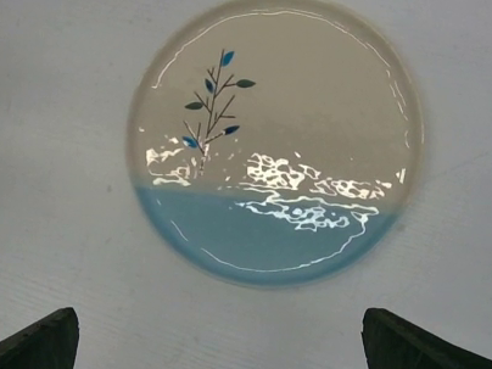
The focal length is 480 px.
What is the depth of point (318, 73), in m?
0.338
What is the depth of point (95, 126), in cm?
35.7
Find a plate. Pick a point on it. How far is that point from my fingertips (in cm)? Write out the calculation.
Where the fingertips would meet: at (217, 322), depth: about 14.9 cm
Plate: at (275, 133), depth: about 34.1 cm
Forward = object depth - fingertip depth = 34.1 - 14.9 = 19.2 cm
Right of the fingertips: about 3.9 cm
Down from the fingertips: about -10.4 cm
Distance = sqrt(forward^2 + right^2 + down^2) = sqrt(19.2^2 + 3.9^2 + (-10.4)^2) = 22.2 cm
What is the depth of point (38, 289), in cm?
36.1
